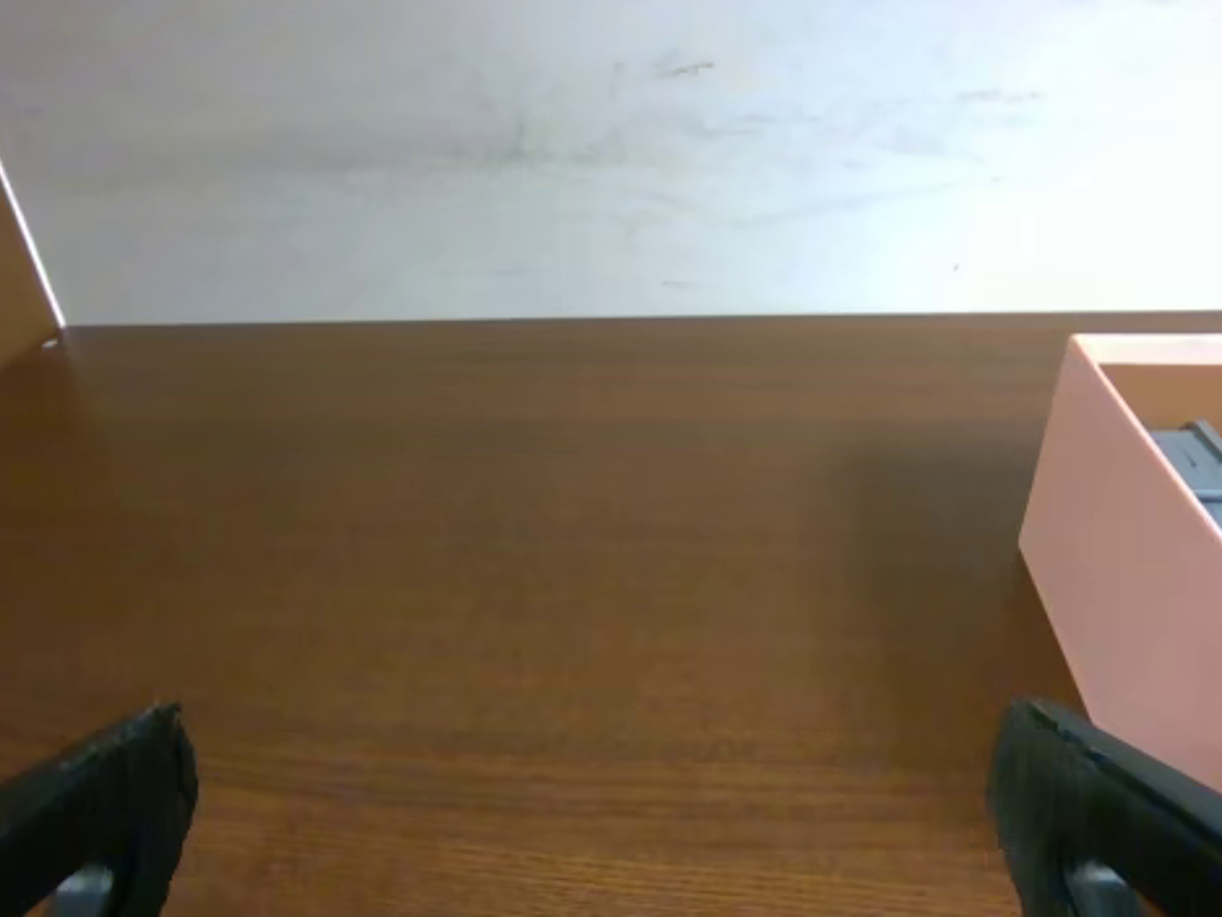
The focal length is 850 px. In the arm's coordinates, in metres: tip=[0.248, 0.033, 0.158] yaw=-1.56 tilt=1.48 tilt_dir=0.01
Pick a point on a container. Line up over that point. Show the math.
Container: at (1171, 605)
Where the gripper would land: below the image
Gap right in the image ~ 0.156 m
Gap up in the image ~ 0.115 m
Image right, in the arm's axes = (cos(yaw), sin(yaw)) = (cos(-1.56), sin(-1.56)) = (0.011, -1.000)
Image up, in the arm's axes = (-sin(yaw), cos(yaw)) = (1.000, 0.011)
Move = gap right * image right + gap up * image up = 0.156 * (0.011, -1.000) + 0.115 * (1.000, 0.011) = (0.117, -0.155) m
New position = tip + move = (0.248, 0.033) + (0.117, -0.155) = (0.365, -0.122) m
Length of the move = sqrt(0.117**2 + (-0.155)**2) = 0.194 m
Lined up before moving (within 0.02 m)? 0.194 >= 0.02, so no
